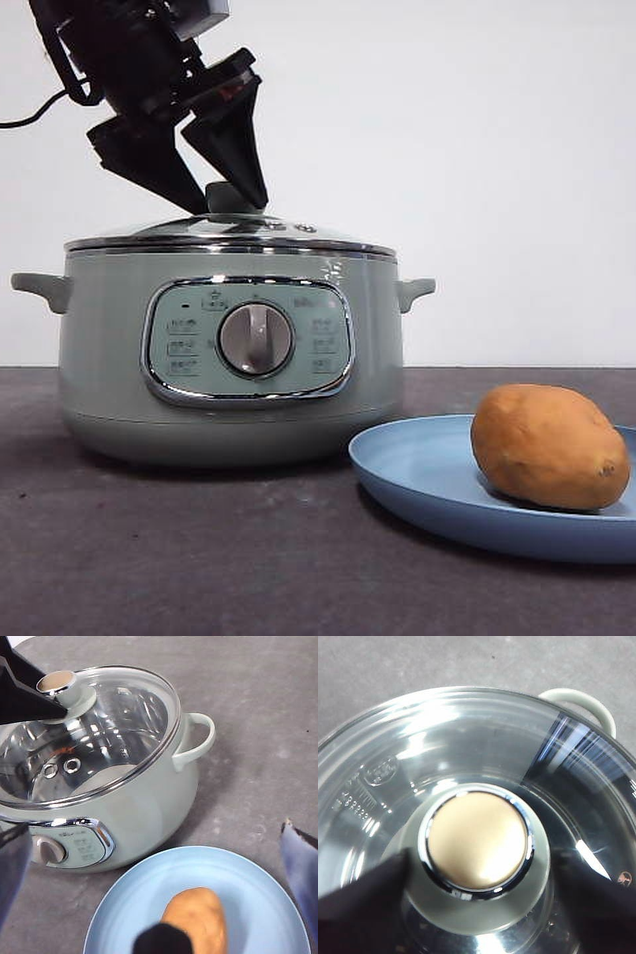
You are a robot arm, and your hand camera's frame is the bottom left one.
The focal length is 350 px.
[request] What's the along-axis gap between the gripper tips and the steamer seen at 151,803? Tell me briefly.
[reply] About 0.203 metres, forward only.
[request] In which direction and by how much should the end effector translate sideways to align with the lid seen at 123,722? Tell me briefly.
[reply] From here, 0.045 metres left.
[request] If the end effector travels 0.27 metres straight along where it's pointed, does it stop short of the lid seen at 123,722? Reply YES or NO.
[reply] YES.
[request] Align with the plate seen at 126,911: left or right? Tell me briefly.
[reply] Left, as far as I can tell.
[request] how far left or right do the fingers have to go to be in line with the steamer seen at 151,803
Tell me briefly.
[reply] 0.005 metres left or so.
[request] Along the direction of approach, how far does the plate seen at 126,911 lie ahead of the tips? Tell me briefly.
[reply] The plate seen at 126,911 is 0.173 metres ahead.
